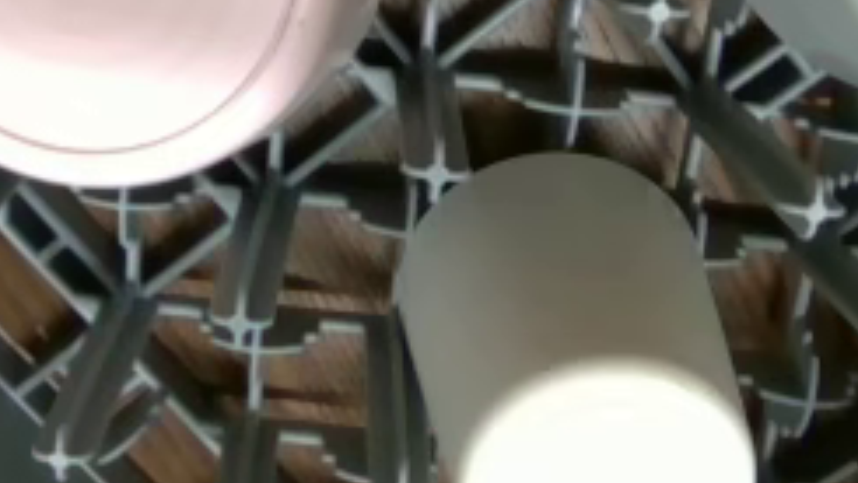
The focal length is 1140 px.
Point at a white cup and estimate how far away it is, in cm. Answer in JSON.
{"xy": [562, 330], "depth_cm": 21.6}
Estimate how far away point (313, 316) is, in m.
0.32
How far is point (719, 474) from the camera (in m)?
0.21
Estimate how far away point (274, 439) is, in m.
0.33
